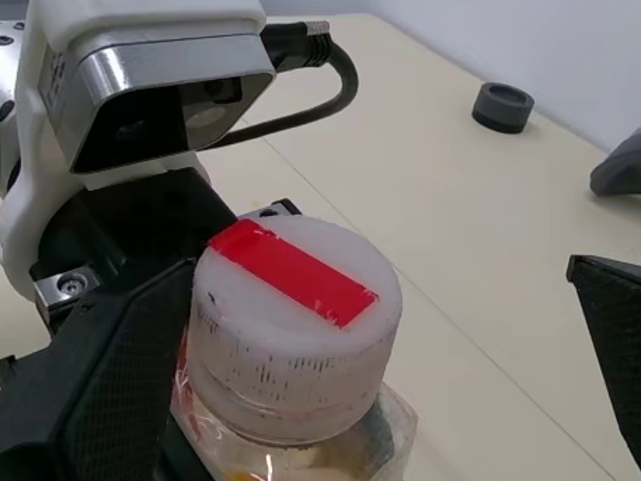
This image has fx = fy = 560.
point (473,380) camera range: 32.5cm
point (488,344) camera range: 35.0cm
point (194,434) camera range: 10.5cm
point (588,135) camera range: 64.2cm
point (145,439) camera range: 7.7cm
